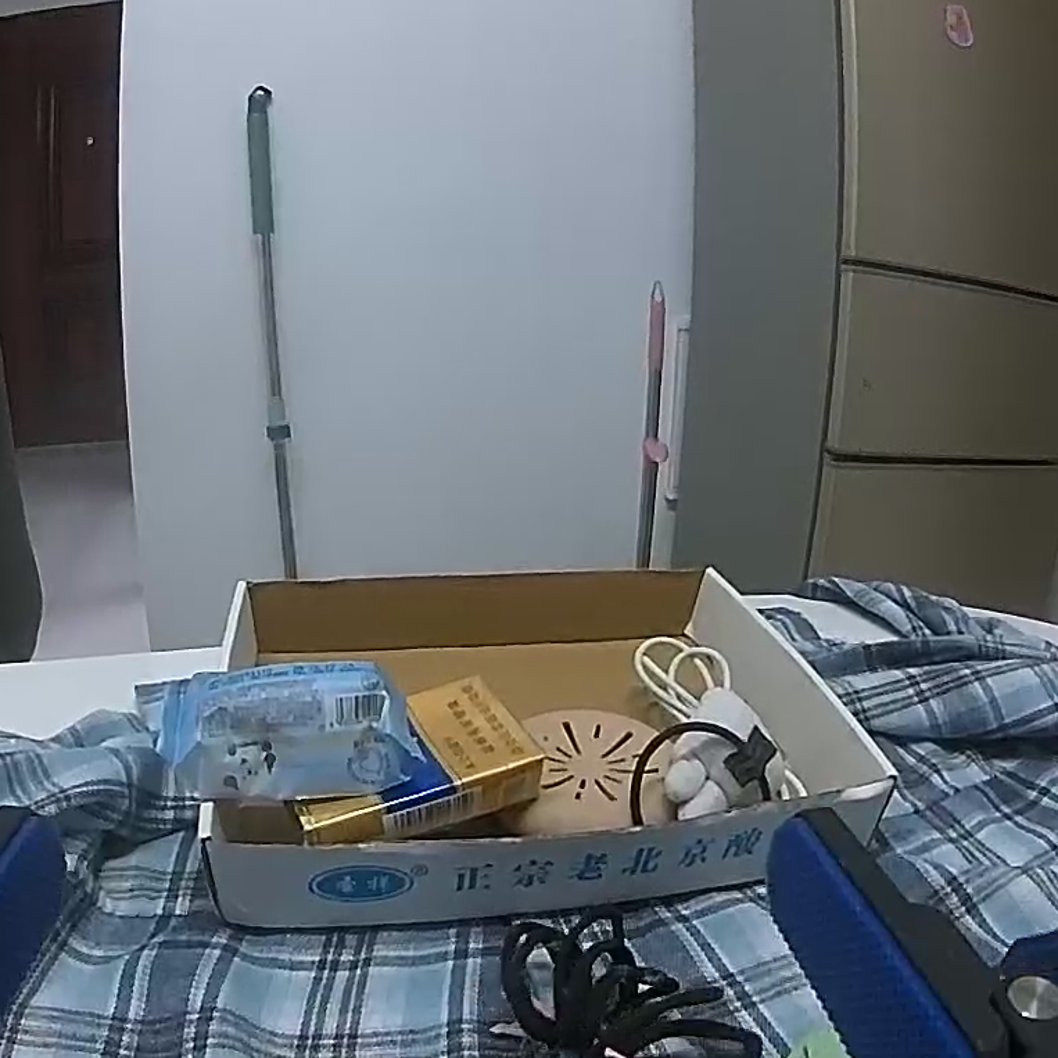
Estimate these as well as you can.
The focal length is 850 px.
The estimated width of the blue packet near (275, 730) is 4.3 cm.
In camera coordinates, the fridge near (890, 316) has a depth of 92.4 cm.
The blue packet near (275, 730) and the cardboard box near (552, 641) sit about 20.7 cm from each other.
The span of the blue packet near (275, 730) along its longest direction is 7.9 cm.
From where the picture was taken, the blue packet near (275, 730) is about 25.8 cm away.
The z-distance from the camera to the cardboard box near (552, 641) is 43.0 cm.
